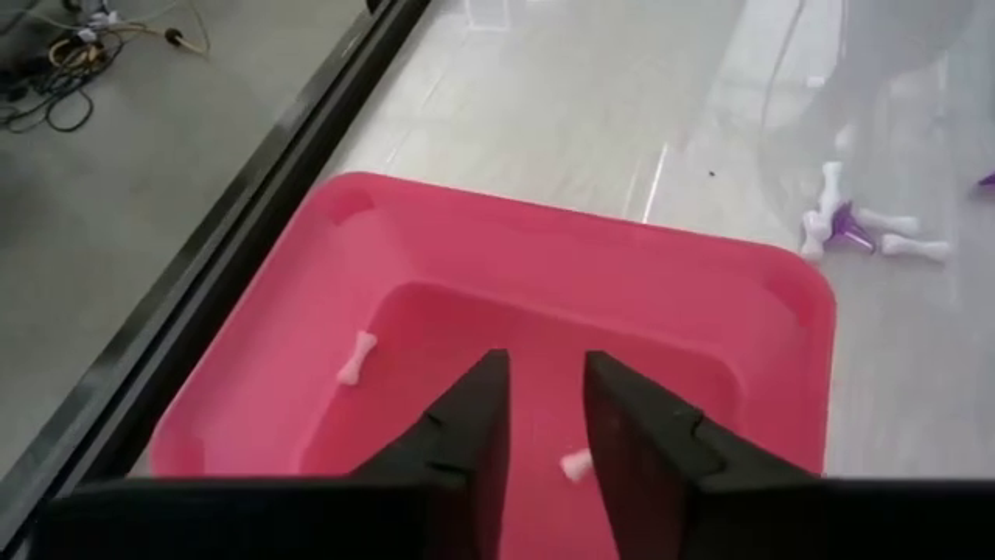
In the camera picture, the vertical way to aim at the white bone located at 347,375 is down.
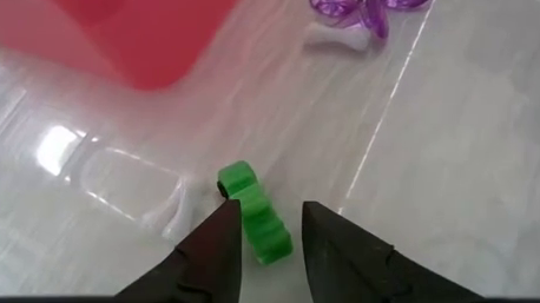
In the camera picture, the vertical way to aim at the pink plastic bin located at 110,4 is up.
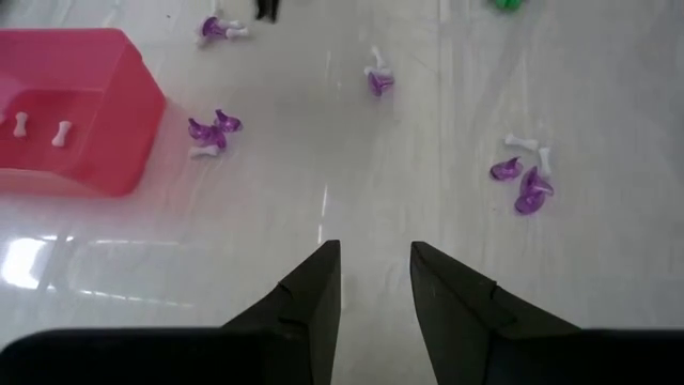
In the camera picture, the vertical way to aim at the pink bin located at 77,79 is up.
